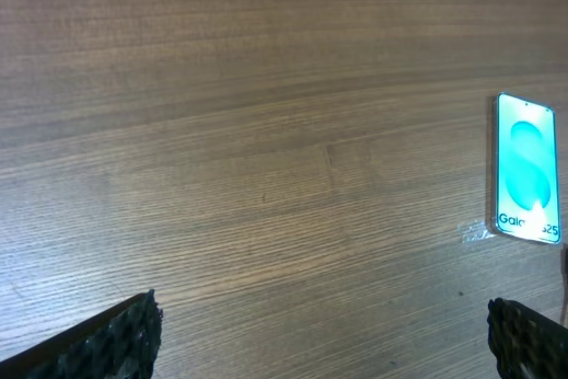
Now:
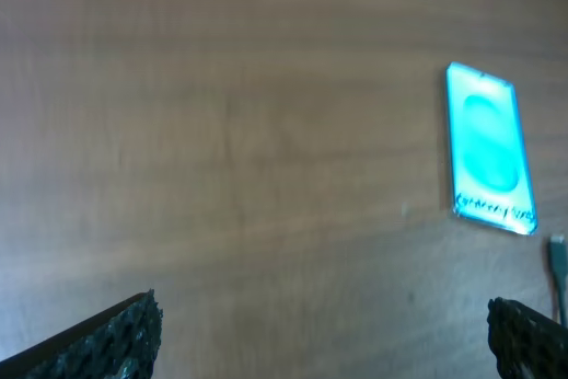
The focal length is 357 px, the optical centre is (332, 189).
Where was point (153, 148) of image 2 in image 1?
[282, 189]
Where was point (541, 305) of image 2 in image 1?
[555, 297]
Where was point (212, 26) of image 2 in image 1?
[310, 74]
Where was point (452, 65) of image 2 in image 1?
[502, 95]
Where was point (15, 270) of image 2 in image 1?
[216, 281]
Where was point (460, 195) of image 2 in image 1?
[501, 213]
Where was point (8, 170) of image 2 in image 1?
[197, 212]
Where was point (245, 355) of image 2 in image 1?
[355, 333]
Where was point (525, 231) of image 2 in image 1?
[551, 241]
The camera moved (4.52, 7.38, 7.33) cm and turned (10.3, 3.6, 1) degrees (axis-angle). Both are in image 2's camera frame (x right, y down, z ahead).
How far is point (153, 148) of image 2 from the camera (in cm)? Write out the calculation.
Match in image 1: (282, 189)
Lens distortion: small
With the camera's turn undone = (282, 189) rotated by (-10.3, -3.6, -1) degrees = (258, 255)
Shift in y = 255 - 148 = 107 px
Pixels from centre = 255 - 189 = 66 px
Depth = (focal length * move down - pixels from centre * move ahead) / shift = (357 * 7.38 - 66 * 7.33) / 107 = (2634.66 - 483.78) / 107 = 2150.88 / 107 = 20.1 cm
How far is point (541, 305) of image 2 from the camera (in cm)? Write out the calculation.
Match in image 1: (555, 297)
Lens distortion: small
With the camera's turn undone = (555, 297) rotated by (-10.3, -3.6, -1) degrees = (542, 362)
Shift in y = 362 - 305 = 57 px
Pixels from centre = 362 - 189 = 173 px
Depth = (focal length * move down - pixels from centre * move ahead) / shift = (357 * 7.38 - 173 * 7.33) / 57 = (2634.66 - 1268.09) / 57 = 1366.57 / 57 = 24.0 cm
